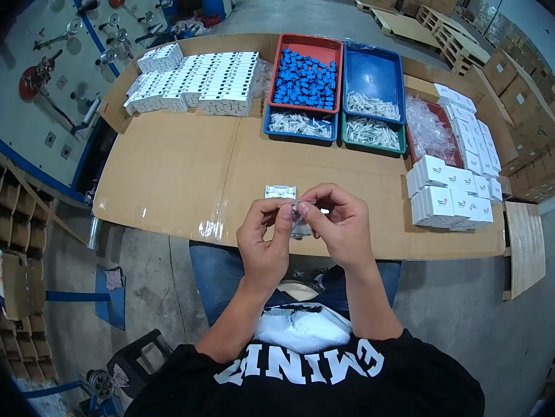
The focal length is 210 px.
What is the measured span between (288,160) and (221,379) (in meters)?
0.59

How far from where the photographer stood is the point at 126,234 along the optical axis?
132.4 centimetres

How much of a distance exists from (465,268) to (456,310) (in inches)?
13.52

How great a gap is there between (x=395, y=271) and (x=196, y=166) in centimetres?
71.1

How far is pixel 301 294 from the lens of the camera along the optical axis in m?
0.60

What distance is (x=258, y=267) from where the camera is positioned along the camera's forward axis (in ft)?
0.90

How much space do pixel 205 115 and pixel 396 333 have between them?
0.87 meters

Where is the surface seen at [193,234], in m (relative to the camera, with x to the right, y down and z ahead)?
(-0.246, 0.076, 0.586)

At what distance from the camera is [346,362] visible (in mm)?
270

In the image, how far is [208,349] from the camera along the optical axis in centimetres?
31.2

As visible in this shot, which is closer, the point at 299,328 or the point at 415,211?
the point at 299,328

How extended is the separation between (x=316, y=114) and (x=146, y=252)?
1.40m

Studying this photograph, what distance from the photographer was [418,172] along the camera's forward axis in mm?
545

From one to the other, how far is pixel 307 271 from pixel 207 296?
84.9 cm

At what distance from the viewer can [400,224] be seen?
57.9cm

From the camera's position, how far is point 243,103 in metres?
0.64

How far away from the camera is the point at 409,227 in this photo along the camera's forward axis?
574mm

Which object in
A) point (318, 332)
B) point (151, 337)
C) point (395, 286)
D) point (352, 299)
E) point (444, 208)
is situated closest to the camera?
point (352, 299)

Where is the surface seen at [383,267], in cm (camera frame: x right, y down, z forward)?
(30.9, 17.4, 55.1)

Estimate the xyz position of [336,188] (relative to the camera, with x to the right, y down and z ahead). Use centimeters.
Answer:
(7.5, -2.5, 26.3)

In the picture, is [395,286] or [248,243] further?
[395,286]

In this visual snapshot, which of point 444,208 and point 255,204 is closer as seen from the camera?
point 255,204

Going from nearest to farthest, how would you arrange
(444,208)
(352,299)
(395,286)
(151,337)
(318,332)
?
(352,299) < (318,332) < (444,208) < (395,286) < (151,337)
